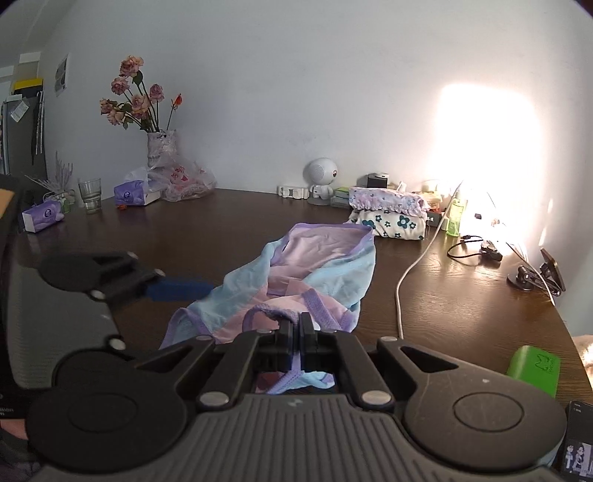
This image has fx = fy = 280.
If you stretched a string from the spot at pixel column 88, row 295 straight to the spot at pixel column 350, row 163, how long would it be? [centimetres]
76.9 cm
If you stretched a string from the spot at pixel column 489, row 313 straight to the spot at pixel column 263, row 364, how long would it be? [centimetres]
36.5 cm
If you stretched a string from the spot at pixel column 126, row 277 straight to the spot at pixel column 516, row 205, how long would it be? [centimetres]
87.7 cm
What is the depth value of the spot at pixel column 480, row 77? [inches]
20.4 in
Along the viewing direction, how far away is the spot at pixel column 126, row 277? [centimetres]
16.5 cm
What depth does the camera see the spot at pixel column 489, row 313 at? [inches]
12.5 in
